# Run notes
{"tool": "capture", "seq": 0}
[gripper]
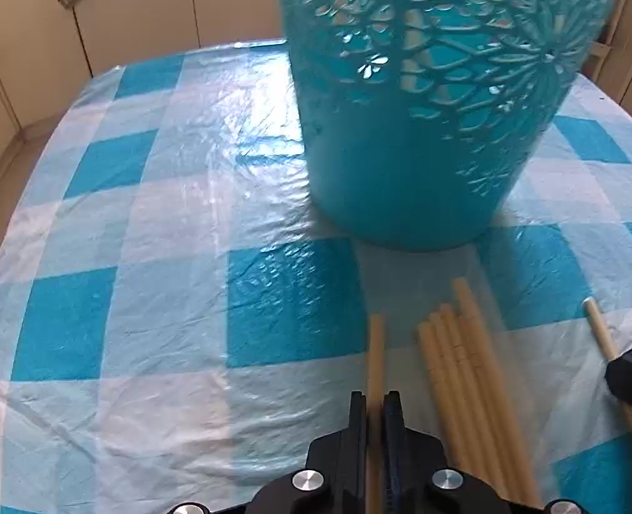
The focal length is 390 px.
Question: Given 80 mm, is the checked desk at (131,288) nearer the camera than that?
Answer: Nope

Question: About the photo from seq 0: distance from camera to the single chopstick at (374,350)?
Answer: 138 mm

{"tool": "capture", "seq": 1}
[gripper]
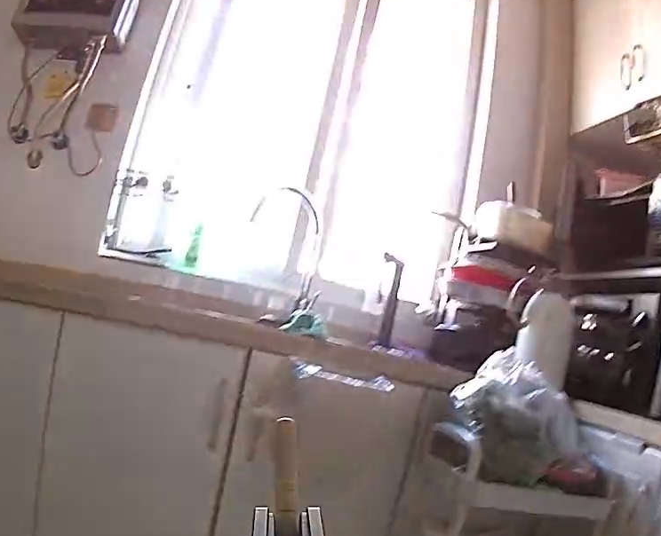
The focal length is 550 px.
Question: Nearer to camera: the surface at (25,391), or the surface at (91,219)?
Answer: The surface at (25,391)

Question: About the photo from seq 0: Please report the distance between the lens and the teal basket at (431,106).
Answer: 105 mm

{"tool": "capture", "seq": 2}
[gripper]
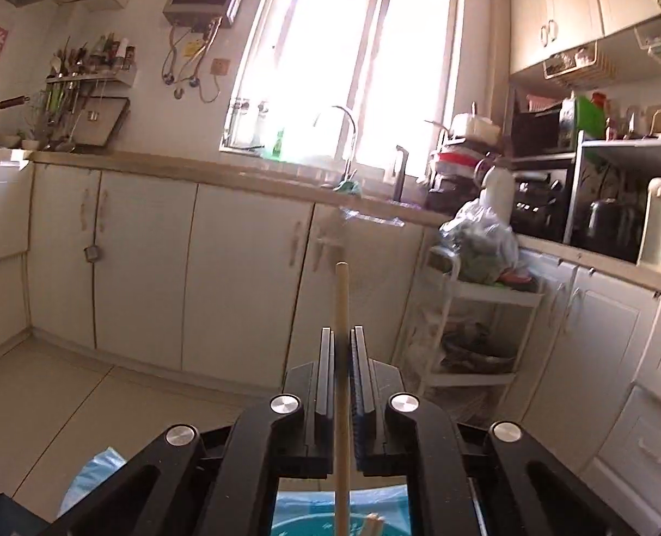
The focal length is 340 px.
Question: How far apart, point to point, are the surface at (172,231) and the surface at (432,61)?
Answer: 1596 mm

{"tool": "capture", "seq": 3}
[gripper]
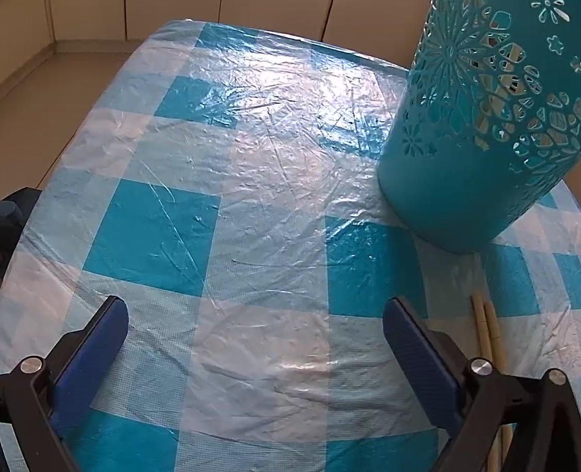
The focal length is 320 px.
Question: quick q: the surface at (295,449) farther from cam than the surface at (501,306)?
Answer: Nope

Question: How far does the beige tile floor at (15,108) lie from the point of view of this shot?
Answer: 713 mm

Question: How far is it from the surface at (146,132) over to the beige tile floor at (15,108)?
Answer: 1078 mm

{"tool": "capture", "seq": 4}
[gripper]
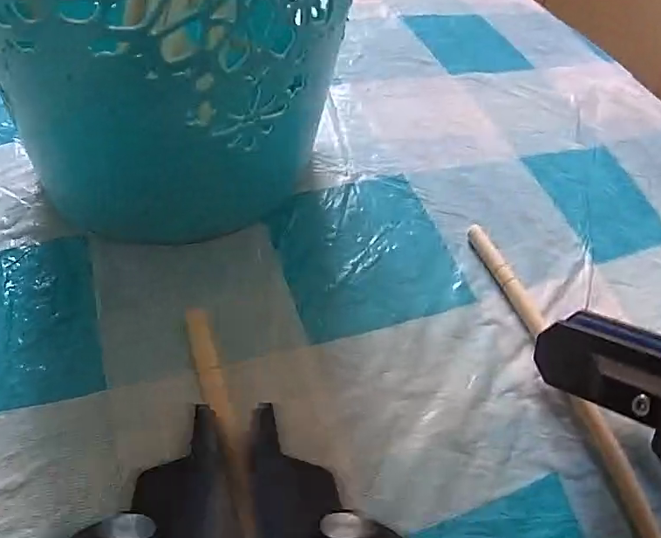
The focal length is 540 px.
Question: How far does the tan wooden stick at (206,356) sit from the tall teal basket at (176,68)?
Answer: 74 mm

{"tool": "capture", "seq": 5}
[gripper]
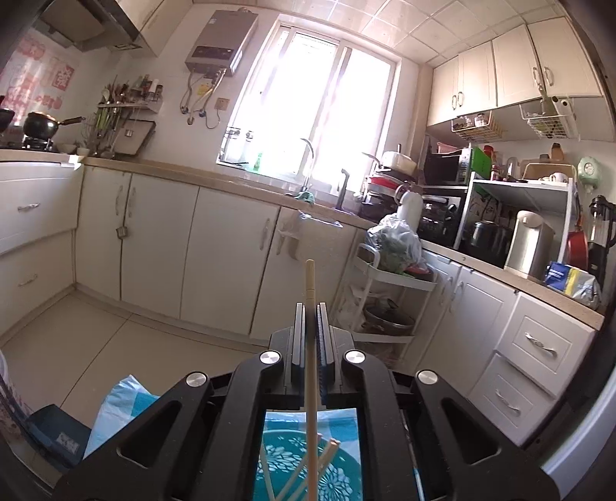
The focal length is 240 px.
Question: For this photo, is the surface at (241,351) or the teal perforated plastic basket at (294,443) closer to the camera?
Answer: The teal perforated plastic basket at (294,443)

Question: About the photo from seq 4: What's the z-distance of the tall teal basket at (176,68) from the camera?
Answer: 108 mm

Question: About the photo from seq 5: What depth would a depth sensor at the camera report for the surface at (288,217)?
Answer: 1017 mm

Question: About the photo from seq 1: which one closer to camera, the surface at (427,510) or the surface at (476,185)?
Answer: The surface at (427,510)

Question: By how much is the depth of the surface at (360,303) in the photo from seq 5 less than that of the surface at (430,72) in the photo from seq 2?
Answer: 630 mm

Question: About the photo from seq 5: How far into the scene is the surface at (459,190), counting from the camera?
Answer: 1107 mm

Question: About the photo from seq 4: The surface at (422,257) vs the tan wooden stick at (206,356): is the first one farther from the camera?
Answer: Yep

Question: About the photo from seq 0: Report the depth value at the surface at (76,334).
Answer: 146 mm

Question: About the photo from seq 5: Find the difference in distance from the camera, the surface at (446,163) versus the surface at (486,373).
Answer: 744 mm

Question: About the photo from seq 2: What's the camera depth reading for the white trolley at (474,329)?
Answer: 1038 mm

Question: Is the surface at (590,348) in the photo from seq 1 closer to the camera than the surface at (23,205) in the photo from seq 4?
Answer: Nope

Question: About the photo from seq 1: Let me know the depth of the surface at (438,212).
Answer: 1641 mm

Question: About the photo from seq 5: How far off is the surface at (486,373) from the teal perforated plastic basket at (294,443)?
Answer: 806 mm

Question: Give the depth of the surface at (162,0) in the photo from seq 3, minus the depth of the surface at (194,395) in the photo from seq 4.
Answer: 680 mm

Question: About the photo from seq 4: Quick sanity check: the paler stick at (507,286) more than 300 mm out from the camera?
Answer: Nope

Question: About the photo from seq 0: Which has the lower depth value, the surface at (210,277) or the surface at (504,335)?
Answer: The surface at (504,335)

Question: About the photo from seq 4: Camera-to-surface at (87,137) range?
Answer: 121 mm

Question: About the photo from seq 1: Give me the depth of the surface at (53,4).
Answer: 1359 mm

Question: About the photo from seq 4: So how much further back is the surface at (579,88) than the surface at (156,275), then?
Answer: 99 mm

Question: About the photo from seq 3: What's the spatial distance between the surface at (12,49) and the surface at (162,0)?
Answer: 608 mm

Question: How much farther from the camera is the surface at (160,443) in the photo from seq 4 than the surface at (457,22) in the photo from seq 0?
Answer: 42 mm

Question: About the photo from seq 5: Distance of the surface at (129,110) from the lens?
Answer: 1075 mm

